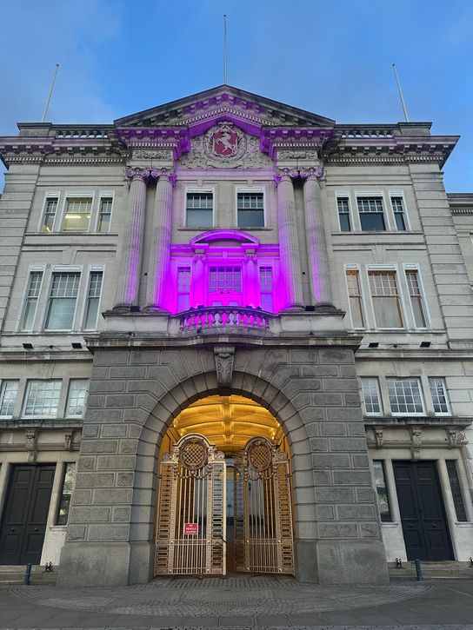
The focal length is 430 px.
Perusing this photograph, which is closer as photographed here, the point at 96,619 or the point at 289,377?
the point at 96,619

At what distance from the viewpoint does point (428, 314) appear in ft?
65.5

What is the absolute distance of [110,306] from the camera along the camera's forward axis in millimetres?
19859

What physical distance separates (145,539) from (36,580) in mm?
4063

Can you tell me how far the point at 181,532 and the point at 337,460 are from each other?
7578mm

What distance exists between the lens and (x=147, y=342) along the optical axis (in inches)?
660

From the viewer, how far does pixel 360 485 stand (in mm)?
14977

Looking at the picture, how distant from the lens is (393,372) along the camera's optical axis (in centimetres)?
1862

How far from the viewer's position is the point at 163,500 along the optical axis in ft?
54.3

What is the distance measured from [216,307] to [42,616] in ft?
35.6

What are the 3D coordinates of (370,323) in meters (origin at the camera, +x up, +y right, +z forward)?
(-0.40, 6.23, 19.80)

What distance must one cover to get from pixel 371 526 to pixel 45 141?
2385cm

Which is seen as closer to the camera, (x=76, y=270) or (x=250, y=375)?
(x=250, y=375)

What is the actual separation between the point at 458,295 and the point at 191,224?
1341cm

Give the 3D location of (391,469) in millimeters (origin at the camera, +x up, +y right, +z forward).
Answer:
(-6223, 6241, 17156)

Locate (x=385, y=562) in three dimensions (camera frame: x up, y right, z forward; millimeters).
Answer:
(-8149, 4904, 14031)

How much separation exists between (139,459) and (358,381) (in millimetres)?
9411

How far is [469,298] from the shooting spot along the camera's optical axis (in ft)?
65.9

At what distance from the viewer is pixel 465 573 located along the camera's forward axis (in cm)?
1520

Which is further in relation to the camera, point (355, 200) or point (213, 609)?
point (355, 200)

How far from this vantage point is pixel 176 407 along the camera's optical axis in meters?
16.6

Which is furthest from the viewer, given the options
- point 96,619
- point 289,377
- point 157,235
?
point 157,235

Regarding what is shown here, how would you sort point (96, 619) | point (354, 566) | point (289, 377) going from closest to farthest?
point (96, 619), point (354, 566), point (289, 377)
